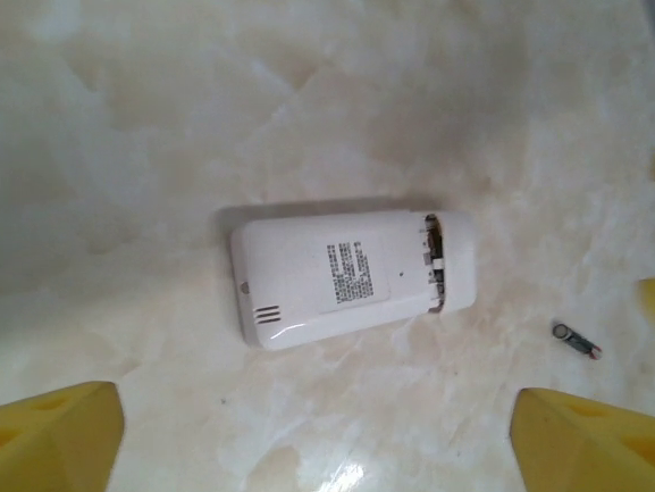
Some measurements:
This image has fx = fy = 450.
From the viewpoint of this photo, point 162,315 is 169 mm away.
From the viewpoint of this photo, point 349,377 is 209 mm away.
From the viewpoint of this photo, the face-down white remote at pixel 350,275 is 198 mm away.
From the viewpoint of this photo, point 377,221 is 213 mm away.
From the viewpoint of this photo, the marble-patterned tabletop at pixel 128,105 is 175 mm away.
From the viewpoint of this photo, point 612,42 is 440 mm away.
